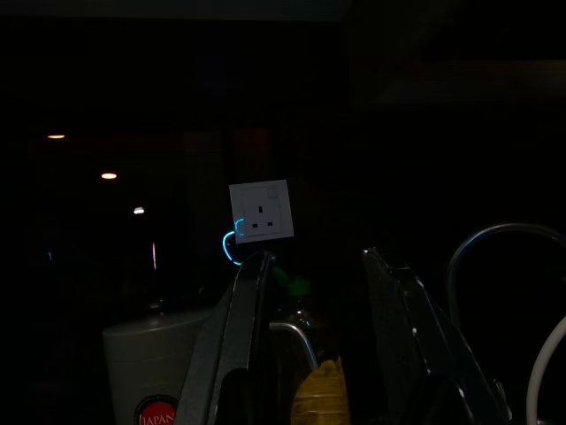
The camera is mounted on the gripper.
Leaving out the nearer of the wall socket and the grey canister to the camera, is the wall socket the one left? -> Yes.
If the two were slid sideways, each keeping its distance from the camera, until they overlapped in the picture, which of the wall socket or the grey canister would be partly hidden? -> The wall socket.
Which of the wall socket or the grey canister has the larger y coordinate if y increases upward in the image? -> The wall socket.
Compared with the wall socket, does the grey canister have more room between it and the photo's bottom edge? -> No.
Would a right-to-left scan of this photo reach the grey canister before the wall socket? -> No.
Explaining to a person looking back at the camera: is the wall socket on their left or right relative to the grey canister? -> Left.
